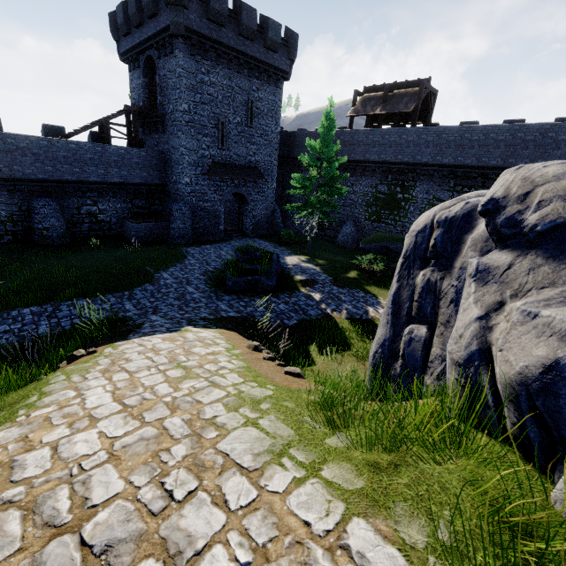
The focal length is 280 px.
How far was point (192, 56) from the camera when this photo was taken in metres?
19.5

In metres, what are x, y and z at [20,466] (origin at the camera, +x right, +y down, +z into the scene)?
(-2.07, 1.45, 2.24)

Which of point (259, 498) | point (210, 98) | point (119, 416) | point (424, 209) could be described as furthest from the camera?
point (424, 209)

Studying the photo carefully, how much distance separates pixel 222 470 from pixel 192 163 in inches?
920

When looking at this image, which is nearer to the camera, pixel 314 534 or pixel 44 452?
pixel 314 534

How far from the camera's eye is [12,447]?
2.49m

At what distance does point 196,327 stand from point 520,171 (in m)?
7.44

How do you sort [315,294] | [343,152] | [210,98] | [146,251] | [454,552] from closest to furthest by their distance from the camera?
[454,552] < [315,294] < [146,251] < [210,98] < [343,152]

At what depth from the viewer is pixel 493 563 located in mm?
1472

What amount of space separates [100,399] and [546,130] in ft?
81.9

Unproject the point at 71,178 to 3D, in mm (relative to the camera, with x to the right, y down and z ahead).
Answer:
(-14571, -7210, 19469)

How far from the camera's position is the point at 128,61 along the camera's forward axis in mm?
24219

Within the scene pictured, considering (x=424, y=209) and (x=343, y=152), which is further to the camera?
(x=343, y=152)

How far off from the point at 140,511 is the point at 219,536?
56 centimetres

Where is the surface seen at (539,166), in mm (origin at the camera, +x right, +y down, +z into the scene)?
(3149, -1425, 3469)

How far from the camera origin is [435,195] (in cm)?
2238

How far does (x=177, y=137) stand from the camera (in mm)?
21266

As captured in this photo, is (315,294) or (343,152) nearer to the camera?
(315,294)

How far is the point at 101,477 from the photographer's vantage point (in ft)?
6.94

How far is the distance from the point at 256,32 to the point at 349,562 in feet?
95.1

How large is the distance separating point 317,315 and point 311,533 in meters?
11.2

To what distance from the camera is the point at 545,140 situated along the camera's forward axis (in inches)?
675

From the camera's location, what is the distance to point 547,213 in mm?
2980
